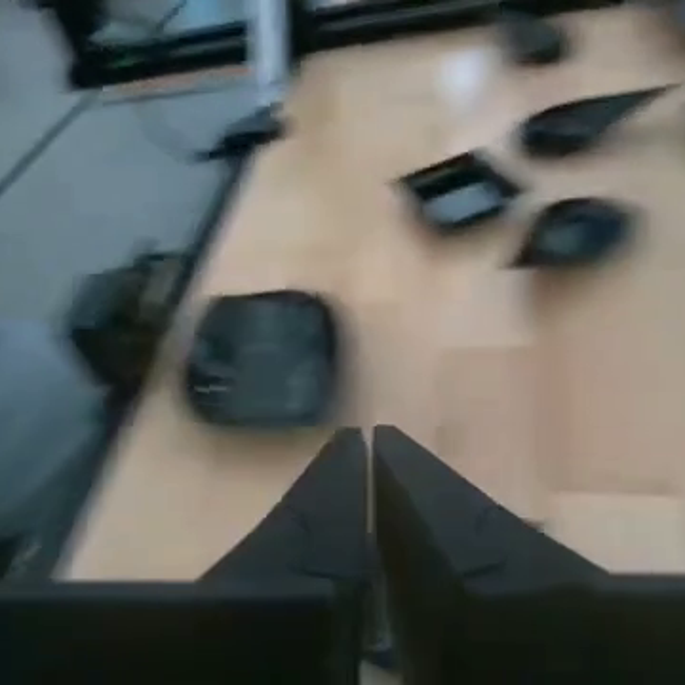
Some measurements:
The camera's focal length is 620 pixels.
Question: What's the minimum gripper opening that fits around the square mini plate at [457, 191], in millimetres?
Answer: 57mm

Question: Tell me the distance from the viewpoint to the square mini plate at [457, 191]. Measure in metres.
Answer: 0.380m

